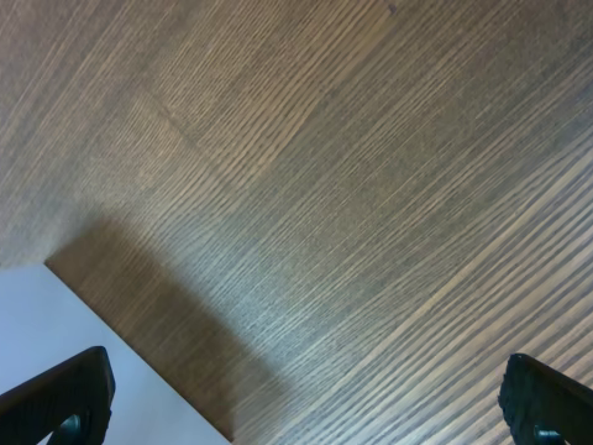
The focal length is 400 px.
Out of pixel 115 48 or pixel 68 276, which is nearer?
pixel 115 48

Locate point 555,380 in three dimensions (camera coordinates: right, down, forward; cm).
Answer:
(5.1, 3.1, 7.6)

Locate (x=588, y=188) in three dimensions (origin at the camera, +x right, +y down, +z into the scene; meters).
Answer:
(0.148, -0.017, 0.195)

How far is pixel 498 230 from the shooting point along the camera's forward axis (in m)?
0.21

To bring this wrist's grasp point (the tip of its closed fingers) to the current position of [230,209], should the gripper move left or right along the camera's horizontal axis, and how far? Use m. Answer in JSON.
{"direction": "left", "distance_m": 0.045}

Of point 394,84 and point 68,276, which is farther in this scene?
point 68,276

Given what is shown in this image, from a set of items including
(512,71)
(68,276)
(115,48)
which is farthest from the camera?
(68,276)

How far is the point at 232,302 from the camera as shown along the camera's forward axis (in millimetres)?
256

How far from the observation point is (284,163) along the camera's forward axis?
0.24m

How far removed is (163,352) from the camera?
275 millimetres

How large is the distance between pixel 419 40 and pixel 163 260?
0.20 meters

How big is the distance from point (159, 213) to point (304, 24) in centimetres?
14.8

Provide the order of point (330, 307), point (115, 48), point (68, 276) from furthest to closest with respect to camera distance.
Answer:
point (68, 276) > point (115, 48) > point (330, 307)

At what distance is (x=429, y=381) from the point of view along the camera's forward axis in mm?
225

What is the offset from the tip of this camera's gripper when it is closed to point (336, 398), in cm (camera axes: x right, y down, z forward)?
(2.1, 7.2, 14.7)

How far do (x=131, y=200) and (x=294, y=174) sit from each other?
0.12 metres

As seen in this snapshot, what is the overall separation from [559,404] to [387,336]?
0.16 m

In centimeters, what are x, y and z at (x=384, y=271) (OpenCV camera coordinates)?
(5.1, 2.8, 22.7)

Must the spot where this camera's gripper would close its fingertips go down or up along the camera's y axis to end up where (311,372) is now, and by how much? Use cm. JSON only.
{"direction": "down", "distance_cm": 5.7}

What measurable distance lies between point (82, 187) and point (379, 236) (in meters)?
0.21

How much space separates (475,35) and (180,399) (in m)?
0.28

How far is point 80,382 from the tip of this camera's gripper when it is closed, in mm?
49

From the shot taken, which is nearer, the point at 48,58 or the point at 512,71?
the point at 512,71

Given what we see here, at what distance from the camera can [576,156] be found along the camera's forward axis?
19.5cm

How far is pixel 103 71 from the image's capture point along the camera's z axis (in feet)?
0.88

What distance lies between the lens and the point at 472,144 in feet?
0.69

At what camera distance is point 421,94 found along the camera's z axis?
0.21 meters
